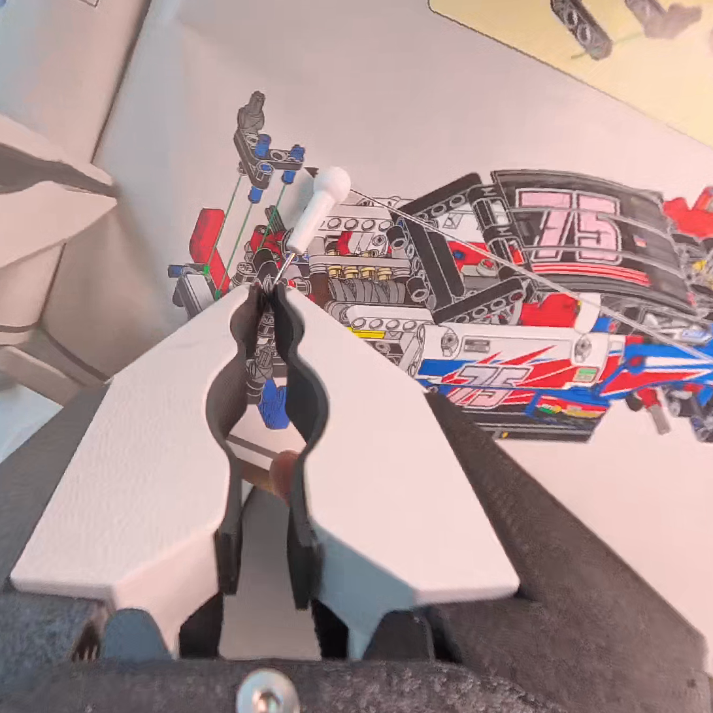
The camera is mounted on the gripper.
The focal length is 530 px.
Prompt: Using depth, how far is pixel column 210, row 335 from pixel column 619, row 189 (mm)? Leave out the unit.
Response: 114

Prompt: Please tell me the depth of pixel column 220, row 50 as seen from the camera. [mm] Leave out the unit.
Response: 129

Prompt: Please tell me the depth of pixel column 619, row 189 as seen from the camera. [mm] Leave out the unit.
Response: 149

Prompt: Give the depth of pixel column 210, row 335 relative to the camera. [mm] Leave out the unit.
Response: 105

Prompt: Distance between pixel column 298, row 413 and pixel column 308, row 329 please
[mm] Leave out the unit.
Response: 18

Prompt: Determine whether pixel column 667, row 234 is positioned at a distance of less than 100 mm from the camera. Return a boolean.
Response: False

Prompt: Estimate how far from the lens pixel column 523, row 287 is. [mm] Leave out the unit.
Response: 153

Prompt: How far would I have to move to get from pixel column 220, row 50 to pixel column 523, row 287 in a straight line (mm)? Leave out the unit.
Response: 103

